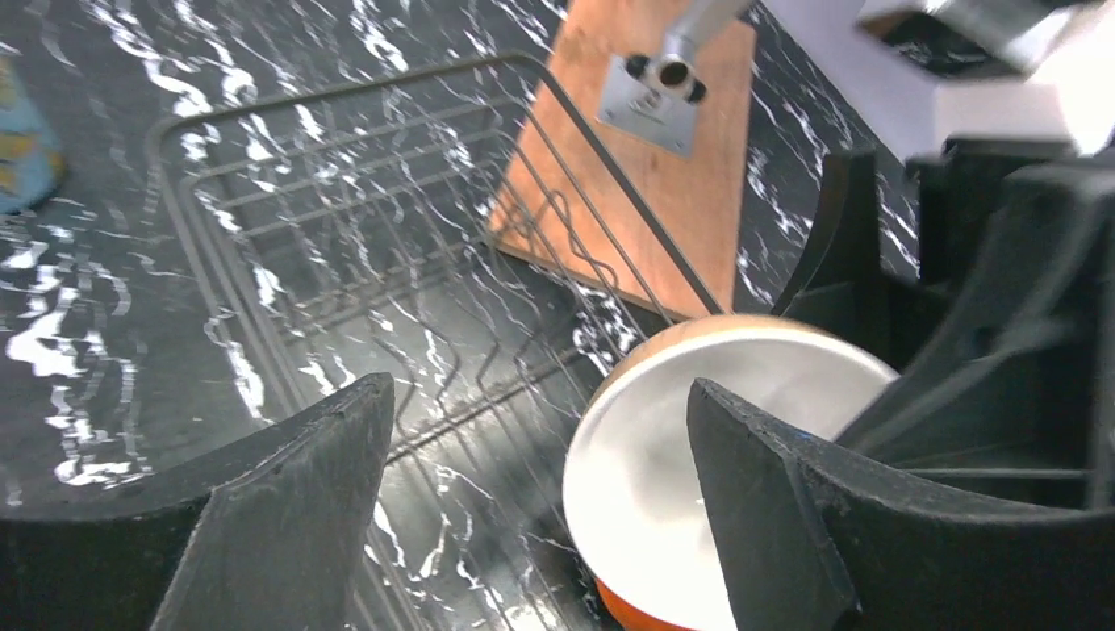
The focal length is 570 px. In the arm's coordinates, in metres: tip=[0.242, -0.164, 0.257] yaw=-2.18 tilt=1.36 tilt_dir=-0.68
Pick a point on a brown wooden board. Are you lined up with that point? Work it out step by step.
Brown wooden board: at (690, 187)
Spot straight below the gripper: (412, 514)
Gap right in the picture ≈ 0.226 m
Gap up in the picture ≈ 0.307 m
Picture right, in the arm's axes = (cos(yaw), sin(yaw)) = (cos(-2.18), sin(-2.18)) = (-0.572, -0.820)
Picture up, in the arm's axes = (-sin(yaw), cos(yaw)) = (0.820, -0.572)
Move = gap right × picture right + gap up × picture up = 0.226 × (-0.572, -0.820) + 0.307 × (0.820, -0.572) = (0.122, -0.361) m
Goal = tip + move = (0.242, -0.164) + (0.122, -0.361) = (0.364, -0.525) m
Distance to move = √(0.122² + (-0.361)²) = 0.381 m
Lined up (within 0.02 m)? 0.381 ≥ 0.02, so no
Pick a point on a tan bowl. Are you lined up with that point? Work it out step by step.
Tan bowl: at (810, 377)
Spot straight below the gripper: (412, 514)
Gap right in the picture ≈ 0.083 m
Gap up in the picture ≈ 0.010 m
Picture right, in the arm's axes = (cos(yaw), sin(yaw)) = (cos(-2.18), sin(-2.18)) = (-0.572, -0.820)
Picture up, in the arm's axes = (-sin(yaw), cos(yaw)) = (0.820, -0.572)
Move = gap right × picture right + gap up × picture up = 0.083 × (-0.572, -0.820) + 0.010 × (0.820, -0.572) = (-0.039, -0.074) m
Goal = tip + move = (0.242, -0.164) + (-0.039, -0.074) = (0.203, -0.238) m
Distance to move = √((-0.039)² + (-0.074)²) = 0.084 m
Lined up (within 0.02 m)? 0.084 ≥ 0.02, so no
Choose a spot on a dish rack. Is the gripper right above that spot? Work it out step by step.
Dish rack: at (330, 184)
Spot straight below the gripper: (412, 514)
Gap right in the picture ≈ -0.089 m
Gap up in the picture ≈ 0.237 m
Picture right, in the arm's axes = (cos(yaw), sin(yaw)) = (cos(-2.18), sin(-2.18)) = (-0.572, -0.820)
Picture up, in the arm's axes = (-sin(yaw), cos(yaw)) = (0.820, -0.572)
Move = gap right × picture right + gap up × picture up = -0.089 × (-0.572, -0.820) + 0.237 × (0.820, -0.572) = (0.245, -0.063) m
Goal = tip + move = (0.242, -0.164) + (0.245, -0.063) = (0.487, -0.227) m
Distance to move = √(0.245² + (-0.063)²) = 0.253 m
Lined up (within 0.02 m)? 0.253 ≥ 0.02, so no
